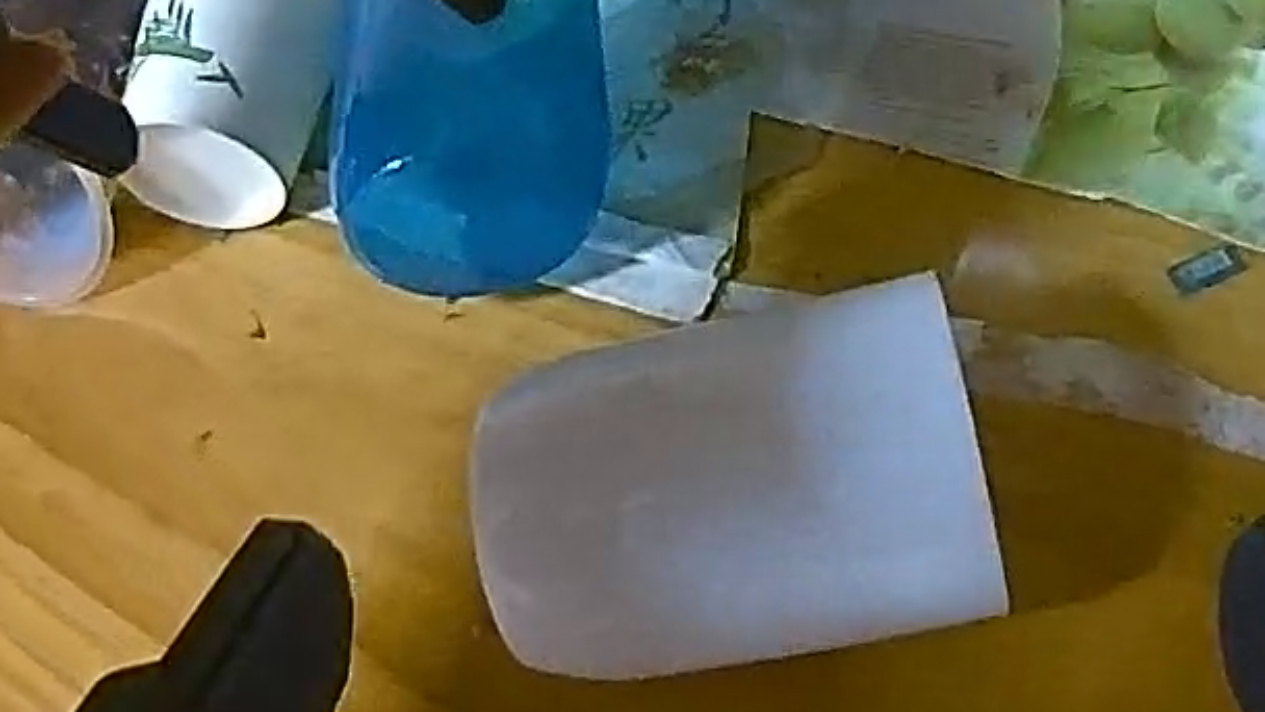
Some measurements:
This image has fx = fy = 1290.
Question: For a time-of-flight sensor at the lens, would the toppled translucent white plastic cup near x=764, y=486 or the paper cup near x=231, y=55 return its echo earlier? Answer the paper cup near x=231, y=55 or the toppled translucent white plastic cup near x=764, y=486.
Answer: The toppled translucent white plastic cup.

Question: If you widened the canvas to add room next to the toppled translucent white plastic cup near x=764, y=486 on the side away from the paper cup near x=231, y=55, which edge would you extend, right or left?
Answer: Right.

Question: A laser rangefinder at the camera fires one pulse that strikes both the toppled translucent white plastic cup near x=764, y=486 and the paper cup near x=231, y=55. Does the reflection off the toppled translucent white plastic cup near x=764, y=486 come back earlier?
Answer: Yes.

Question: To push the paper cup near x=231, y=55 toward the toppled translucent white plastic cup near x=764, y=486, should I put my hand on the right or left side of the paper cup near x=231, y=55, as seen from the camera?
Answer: Left.

